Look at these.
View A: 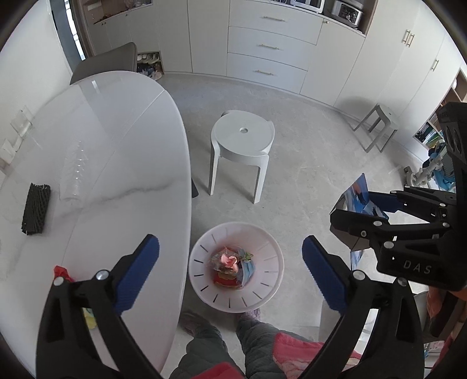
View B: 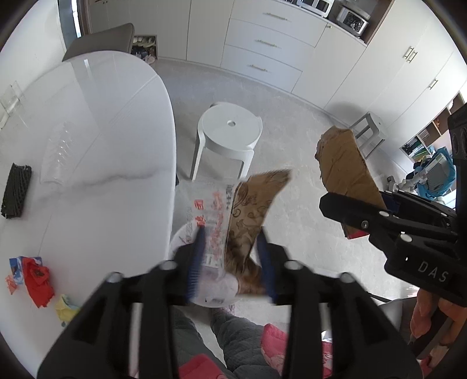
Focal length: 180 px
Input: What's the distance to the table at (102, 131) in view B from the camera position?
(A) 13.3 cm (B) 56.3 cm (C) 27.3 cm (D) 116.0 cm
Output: (C)
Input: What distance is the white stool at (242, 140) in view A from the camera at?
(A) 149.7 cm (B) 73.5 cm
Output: (B)
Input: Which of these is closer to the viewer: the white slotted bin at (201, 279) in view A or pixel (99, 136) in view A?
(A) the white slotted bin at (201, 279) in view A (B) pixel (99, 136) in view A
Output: (B)
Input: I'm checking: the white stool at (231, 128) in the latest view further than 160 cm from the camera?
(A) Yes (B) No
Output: (B)
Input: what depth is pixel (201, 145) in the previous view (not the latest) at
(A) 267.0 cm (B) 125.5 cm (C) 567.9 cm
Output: (B)
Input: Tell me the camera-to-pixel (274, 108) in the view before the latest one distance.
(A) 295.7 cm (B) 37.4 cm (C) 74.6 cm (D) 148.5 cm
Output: (D)
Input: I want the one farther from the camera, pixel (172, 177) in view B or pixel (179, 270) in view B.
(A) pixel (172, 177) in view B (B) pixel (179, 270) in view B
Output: (A)
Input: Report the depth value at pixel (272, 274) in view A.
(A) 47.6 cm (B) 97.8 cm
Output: (A)
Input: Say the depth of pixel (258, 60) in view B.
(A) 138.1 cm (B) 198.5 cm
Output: (A)
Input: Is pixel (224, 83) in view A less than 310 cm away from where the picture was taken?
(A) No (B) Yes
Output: (B)
